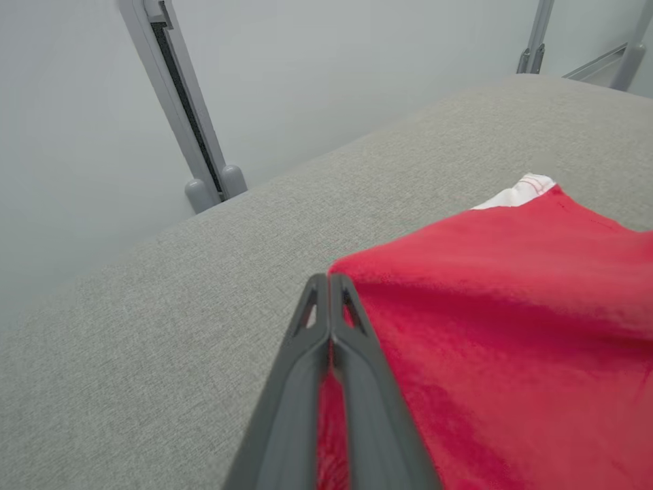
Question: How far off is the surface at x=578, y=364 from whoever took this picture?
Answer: 16.0 cm

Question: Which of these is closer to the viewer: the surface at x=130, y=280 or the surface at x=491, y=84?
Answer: The surface at x=130, y=280

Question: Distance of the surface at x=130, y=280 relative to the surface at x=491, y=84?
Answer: 55.3 cm

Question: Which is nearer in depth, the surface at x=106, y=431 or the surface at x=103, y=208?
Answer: The surface at x=106, y=431

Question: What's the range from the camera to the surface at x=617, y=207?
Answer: 25.6 cm

